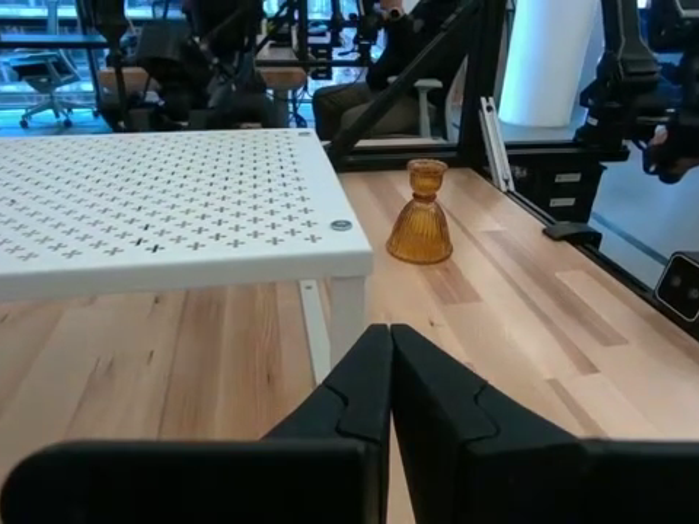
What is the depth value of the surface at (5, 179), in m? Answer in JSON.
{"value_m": 0.277}
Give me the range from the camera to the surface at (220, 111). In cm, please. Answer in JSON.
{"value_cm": 46.0}
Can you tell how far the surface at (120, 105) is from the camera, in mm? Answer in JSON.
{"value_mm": 424}
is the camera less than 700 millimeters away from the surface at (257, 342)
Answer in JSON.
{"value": true}
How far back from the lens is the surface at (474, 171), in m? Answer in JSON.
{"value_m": 0.800}
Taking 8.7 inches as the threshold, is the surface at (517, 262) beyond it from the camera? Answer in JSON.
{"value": true}
